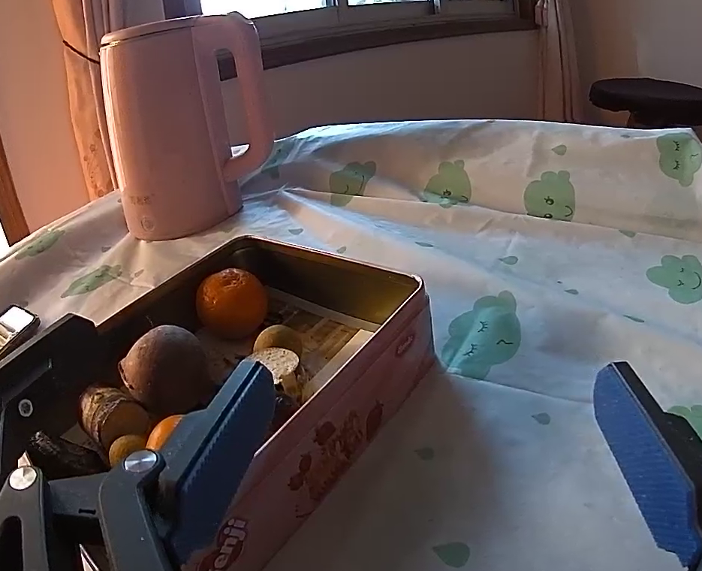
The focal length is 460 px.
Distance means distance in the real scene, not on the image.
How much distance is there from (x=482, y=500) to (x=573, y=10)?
2.605 m

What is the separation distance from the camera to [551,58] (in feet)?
6.342

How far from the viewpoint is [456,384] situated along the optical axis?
22.5cm

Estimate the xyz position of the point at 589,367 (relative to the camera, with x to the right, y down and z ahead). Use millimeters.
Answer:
(121, 45, 212)

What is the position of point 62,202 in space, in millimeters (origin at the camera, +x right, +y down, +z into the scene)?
(-715, -176, 955)

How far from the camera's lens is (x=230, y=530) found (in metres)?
0.142

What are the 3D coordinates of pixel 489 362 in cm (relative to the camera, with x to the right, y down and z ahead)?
(7.1, 4.1, 23.2)

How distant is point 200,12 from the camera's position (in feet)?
3.442

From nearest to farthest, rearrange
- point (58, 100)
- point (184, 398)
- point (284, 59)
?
1. point (184, 398)
2. point (58, 100)
3. point (284, 59)

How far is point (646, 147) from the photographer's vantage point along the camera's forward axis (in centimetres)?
32.3

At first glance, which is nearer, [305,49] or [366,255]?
[366,255]

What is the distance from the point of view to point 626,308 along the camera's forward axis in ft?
0.795

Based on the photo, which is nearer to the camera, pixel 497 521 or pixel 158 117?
pixel 497 521

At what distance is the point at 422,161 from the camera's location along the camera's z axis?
1.368 feet

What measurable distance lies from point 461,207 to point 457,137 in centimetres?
8.5

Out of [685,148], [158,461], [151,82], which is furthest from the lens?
[151,82]

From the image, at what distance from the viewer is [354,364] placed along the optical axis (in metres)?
0.186

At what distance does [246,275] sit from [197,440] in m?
0.206

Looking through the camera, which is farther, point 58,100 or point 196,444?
point 58,100

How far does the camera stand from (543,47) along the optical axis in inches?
76.53

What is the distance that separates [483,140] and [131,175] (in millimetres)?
354

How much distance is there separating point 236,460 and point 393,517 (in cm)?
10.2

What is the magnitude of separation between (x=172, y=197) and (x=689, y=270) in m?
0.458
